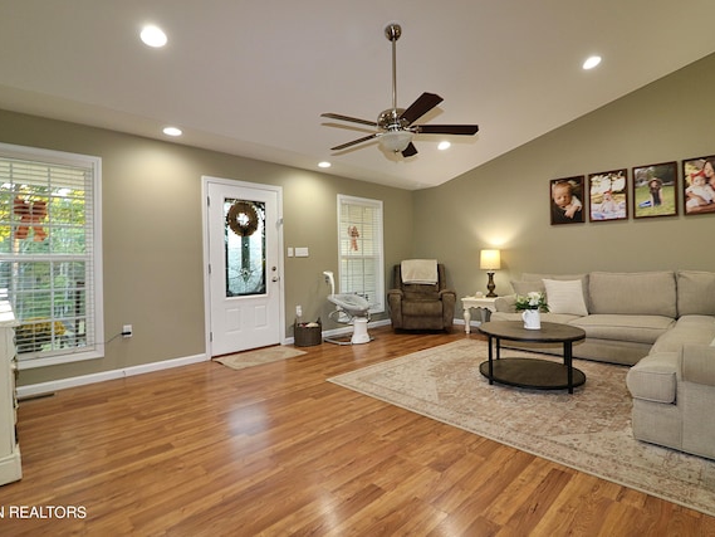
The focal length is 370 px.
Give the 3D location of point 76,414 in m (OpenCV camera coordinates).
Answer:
(-2.14, 1.11, 2.93)

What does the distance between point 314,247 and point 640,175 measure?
429cm

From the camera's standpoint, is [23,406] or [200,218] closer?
[23,406]

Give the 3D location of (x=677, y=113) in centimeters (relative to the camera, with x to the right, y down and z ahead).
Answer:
(369, -178, 406)

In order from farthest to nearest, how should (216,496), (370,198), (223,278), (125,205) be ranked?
(370,198) → (223,278) → (125,205) → (216,496)

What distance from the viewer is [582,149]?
477cm

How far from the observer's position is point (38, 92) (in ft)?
9.69

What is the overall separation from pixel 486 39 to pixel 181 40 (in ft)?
8.22

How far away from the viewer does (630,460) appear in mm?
1963

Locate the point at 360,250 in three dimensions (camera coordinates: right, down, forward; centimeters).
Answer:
(5, -29, 612)

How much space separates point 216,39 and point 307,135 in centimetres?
150

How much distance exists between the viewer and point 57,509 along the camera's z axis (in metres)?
1.82

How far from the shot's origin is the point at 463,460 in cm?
207

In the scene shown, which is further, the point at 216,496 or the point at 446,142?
the point at 446,142

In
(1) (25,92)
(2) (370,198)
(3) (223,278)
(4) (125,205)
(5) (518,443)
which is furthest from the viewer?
(2) (370,198)

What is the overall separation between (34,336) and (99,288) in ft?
2.03

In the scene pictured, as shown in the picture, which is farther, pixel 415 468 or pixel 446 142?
pixel 446 142

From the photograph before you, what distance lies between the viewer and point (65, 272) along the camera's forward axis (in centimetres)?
359

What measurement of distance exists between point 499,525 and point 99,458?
2.26 meters

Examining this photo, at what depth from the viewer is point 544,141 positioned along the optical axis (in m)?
5.12

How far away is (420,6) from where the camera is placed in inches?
110

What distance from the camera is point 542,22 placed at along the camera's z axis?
3.08m

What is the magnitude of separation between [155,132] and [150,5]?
1.53 meters
